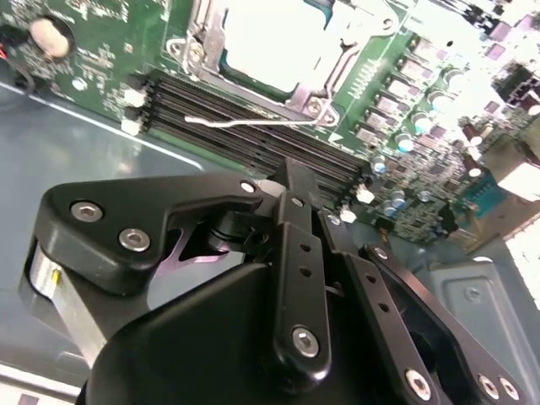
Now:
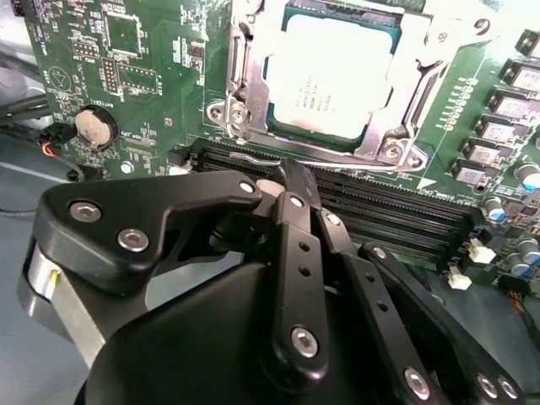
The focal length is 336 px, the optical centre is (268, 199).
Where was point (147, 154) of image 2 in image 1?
[102, 75]
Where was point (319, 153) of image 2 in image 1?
[258, 99]
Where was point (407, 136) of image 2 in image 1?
[326, 97]
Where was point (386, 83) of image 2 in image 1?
[317, 51]
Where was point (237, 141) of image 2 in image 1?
[190, 77]
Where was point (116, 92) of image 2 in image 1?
[78, 8]
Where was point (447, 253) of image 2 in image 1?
[342, 194]
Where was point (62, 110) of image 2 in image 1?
[15, 13]
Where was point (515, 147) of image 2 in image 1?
[397, 119]
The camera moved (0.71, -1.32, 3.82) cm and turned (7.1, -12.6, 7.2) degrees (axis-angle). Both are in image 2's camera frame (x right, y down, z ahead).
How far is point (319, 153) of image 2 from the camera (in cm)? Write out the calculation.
Match in image 1: (258, 99)
Lens distortion: small
With the camera's turn undone = (258, 99) rotated by (-7.1, 12.6, -7.2) degrees = (322, 139)
Shift in y = 139 - 153 = -14 px
Pixels from centre = 139 - 199 = -60 px
Depth = (focal length × move down - pixels from centre × move ahead) / shift = (336 × (-1.32) - (-60) × 3.82) / (-14) = (-443.52 - (-229.2)) / (-14) = -214.32 / (-14) = 15.3 cm
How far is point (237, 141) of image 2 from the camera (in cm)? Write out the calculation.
Match in image 1: (190, 77)
Lens distortion: small
With the camera's turn undone = (190, 77) rotated by (-7.1, 12.6, -7.2) degrees = (255, 131)
Shift in x = 255 - 237 = 18 px
Pixels from centre = 255 - 268 = -13 px
Depth = (focal length × move right - pixels from centre × move ahead) / shift = (336 × 0.71 - (-13) × 3.82) / 18 = (238.56 - (-49.66)) / 18 = 288.22 / 18 = 16.0 cm
